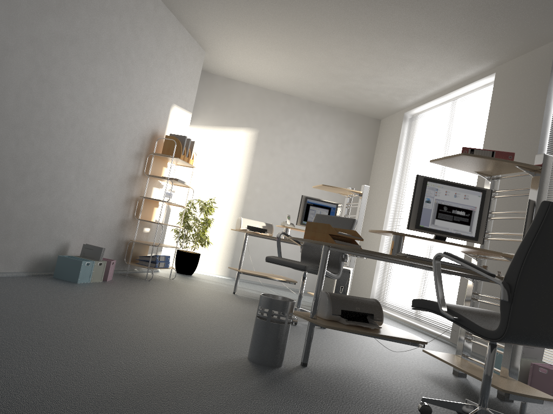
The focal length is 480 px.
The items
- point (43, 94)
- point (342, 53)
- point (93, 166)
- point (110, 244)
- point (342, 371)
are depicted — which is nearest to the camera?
point (342, 371)

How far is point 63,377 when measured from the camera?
1858 millimetres

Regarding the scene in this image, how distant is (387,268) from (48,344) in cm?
537

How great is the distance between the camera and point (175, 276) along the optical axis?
19.9 ft

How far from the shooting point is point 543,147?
14.1 ft

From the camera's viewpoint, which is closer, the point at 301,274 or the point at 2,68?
the point at 2,68

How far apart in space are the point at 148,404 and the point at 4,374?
541mm

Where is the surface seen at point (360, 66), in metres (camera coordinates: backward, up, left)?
(-5.87, 1.72, -1.03)

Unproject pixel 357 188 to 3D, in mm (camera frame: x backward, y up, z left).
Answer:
(-7740, 292, -1305)

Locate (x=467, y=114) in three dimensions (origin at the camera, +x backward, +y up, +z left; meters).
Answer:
(-5.65, 1.10, -2.25)

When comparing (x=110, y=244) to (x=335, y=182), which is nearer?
(x=110, y=244)

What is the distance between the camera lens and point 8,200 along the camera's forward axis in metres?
3.65

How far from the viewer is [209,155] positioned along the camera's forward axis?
7204 millimetres

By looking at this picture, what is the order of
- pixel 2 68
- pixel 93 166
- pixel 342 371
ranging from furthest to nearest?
1. pixel 93 166
2. pixel 2 68
3. pixel 342 371

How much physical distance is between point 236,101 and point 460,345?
5069 millimetres

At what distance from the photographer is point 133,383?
1.94 m

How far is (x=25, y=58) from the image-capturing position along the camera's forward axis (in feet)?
11.7

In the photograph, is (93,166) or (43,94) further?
(93,166)

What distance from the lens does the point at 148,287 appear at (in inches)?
185

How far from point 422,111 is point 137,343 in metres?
5.55

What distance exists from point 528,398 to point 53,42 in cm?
411

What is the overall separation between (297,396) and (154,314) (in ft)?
5.15

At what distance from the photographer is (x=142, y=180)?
545cm
